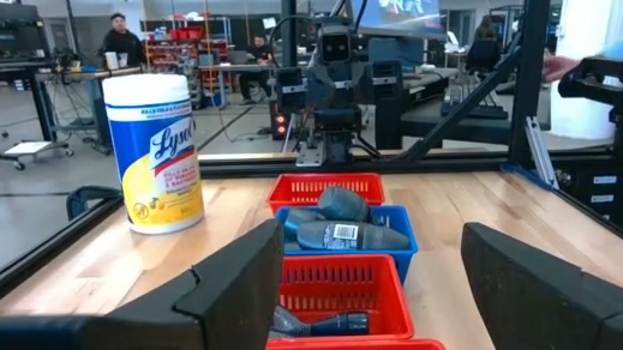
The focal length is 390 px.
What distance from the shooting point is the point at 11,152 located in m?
3.707

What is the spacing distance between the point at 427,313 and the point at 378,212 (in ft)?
0.467

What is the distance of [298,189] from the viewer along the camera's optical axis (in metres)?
0.596

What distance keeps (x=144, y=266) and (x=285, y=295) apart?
0.204 meters

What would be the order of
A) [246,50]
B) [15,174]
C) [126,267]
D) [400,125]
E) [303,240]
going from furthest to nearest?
[246,50]
[15,174]
[400,125]
[126,267]
[303,240]

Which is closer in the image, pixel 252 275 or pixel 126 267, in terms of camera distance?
pixel 252 275

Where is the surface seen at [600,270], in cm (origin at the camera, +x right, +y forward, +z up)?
(32.0, 40.6, -10.6)

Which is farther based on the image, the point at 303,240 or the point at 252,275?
the point at 303,240

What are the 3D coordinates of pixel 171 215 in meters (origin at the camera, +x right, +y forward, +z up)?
(-0.196, 0.562, -0.056)

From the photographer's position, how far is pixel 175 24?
4.618 metres

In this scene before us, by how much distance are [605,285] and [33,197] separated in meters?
3.565

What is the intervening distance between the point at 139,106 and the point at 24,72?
4.220 meters

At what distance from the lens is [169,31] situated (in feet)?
15.173

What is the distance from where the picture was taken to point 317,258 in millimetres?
373

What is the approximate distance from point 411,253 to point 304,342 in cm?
14.1

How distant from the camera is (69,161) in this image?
378.4cm

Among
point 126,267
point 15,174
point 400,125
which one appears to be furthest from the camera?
point 15,174

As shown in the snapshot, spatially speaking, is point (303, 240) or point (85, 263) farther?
point (85, 263)

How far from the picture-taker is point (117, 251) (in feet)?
1.740

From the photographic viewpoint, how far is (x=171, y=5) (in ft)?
15.235

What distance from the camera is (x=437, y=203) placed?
2.010 ft

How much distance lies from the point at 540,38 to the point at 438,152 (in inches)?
11.76

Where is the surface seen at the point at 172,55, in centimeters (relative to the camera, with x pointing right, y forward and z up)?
(-163.9, 468.8, 141.6)
